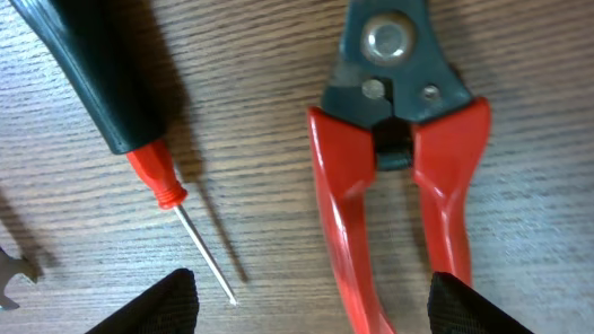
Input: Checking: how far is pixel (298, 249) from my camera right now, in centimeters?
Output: 14.1 cm.
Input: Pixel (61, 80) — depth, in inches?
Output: 4.9 in.
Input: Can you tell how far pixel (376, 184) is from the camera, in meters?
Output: 0.124 m.
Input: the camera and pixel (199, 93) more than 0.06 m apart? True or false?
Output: True.
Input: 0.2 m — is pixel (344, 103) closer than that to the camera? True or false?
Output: True.
